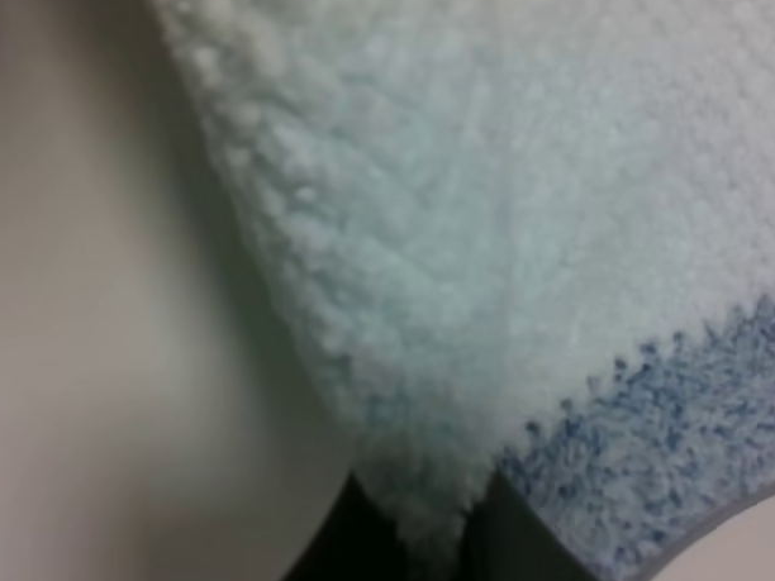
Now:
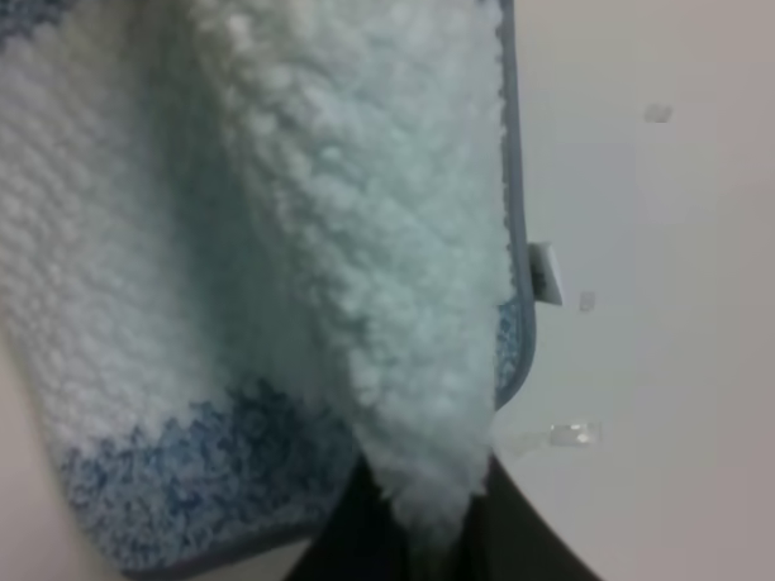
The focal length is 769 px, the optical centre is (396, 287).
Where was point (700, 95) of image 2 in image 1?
out of view
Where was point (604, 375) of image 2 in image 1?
out of view
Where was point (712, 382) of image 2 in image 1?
out of view
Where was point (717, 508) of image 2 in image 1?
out of view
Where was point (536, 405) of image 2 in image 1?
out of view
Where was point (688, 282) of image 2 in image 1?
out of view
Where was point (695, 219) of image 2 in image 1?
out of view
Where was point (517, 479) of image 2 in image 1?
out of view
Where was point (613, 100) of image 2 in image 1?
out of view
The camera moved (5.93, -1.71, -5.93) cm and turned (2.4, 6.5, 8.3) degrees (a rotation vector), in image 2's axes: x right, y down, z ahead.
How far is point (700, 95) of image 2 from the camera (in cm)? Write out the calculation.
In image 1: out of view, so can't triangulate
Depth ≈ 26.6 cm
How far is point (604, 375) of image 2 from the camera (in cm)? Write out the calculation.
In image 1: out of view, so can't triangulate
Depth ≈ 28.1 cm
